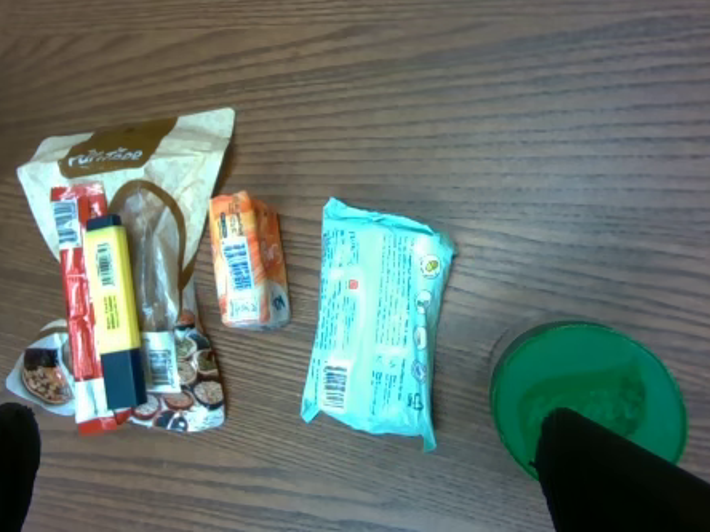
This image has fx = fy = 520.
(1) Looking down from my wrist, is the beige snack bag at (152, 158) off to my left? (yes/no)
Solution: yes
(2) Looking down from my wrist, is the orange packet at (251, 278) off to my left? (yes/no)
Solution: yes
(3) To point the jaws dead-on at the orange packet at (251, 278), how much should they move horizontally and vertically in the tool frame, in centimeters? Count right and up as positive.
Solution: [-2.3, -6.5]
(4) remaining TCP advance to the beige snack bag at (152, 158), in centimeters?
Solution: 24.6
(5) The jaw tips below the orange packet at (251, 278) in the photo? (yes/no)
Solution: yes
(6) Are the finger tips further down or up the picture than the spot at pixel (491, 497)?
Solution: up
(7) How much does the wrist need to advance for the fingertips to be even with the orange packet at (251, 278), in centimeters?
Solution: 17.8
